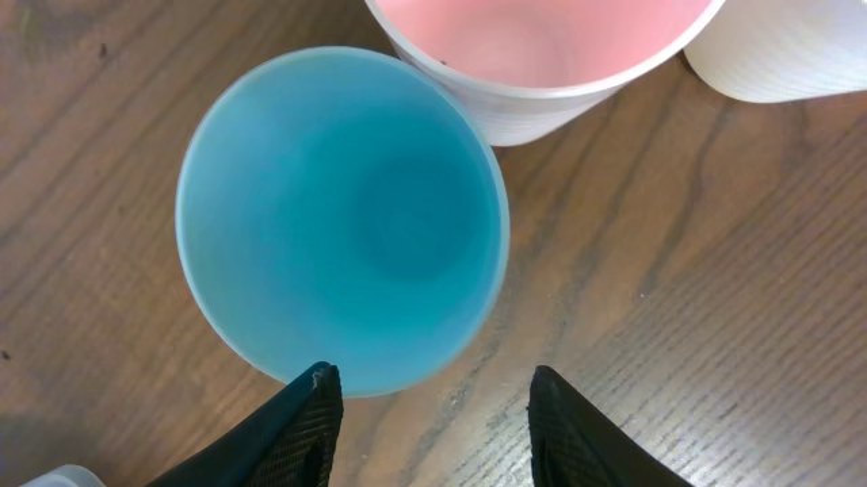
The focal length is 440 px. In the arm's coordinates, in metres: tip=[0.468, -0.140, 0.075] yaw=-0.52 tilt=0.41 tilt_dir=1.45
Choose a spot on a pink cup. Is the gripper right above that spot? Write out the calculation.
Pink cup: pixel (531, 58)
Spot straight below the gripper: (464, 317)
Gap right in the picture ≈ 0.024 m
Gap up in the picture ≈ 0.100 m
Picture right, in the arm's axes = (cos(yaw), sin(yaw)) = (cos(-0.52), sin(-0.52)) = (0.868, -0.497)
Picture up, in the arm's axes = (-sin(yaw), cos(yaw)) = (0.497, 0.868)
Move = gap right · picture right + gap up · picture up = 0.024 · (0.868, -0.497) + 0.100 · (0.497, 0.868) = (0.071, 0.075) m
Target = tip + move = (0.468, -0.140) + (0.071, 0.075) = (0.539, -0.065) m
Distance to move = √(0.071² + 0.075²) = 0.103 m
Lined up (within 0.02 m)? 0.103 ≥ 0.02, so no
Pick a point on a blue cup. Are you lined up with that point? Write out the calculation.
Blue cup: pixel (354, 244)
Spot straight below the gripper: (464, 317)
Gap right in the picture ≈ -0.040 m
Gap up in the picture ≈ 0.030 m
Picture right, in the arm's axes = (cos(yaw), sin(yaw)) = (cos(-0.52), sin(-0.52)) = (0.868, -0.497)
Picture up, in the arm's axes = (-sin(yaw), cos(yaw)) = (0.497, 0.868)
Move = gap right · picture right + gap up · picture up = -0.040 · (0.868, -0.497) + 0.030 · (0.497, 0.868) = (-0.020, 0.046) m
Target = tip + move = (0.468, -0.140) + (-0.020, 0.046) = (0.448, -0.094) m
Distance to move = √((-0.020)² + 0.046²) = 0.050 m
Lined up (within 0.02 m)? 0.050 ≥ 0.02, so no
